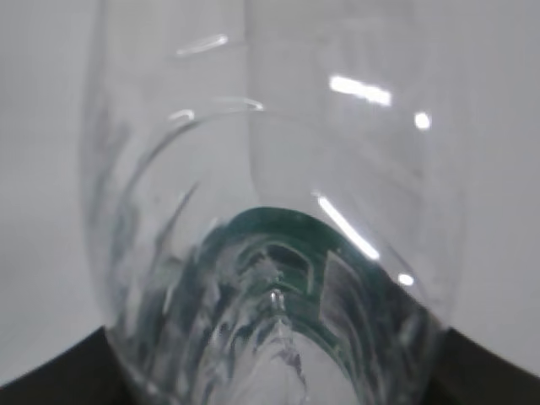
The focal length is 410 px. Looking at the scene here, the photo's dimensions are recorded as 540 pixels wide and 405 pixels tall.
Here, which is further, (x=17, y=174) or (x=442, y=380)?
(x=17, y=174)

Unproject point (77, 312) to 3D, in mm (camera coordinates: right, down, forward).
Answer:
(-120, 77, 258)

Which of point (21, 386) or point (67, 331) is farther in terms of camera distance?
point (67, 331)

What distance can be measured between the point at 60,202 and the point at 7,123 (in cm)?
5.4

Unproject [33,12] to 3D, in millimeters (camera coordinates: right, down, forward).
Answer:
(-128, -94, 224)

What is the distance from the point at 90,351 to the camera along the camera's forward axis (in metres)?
0.074

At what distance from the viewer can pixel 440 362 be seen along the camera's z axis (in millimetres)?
71

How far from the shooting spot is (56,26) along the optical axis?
0.783 ft

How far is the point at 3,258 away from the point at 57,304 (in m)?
0.046

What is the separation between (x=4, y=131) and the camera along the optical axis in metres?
0.211

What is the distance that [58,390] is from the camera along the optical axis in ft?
0.203

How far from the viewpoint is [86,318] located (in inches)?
10.40

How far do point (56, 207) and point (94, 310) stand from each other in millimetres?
74

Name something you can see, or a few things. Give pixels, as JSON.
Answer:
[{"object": "ribbed bottle", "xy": [270, 212]}]

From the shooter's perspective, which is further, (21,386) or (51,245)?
(51,245)

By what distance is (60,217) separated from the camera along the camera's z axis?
0.804 feet

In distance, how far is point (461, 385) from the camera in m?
0.062

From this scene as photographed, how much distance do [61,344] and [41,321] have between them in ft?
0.075
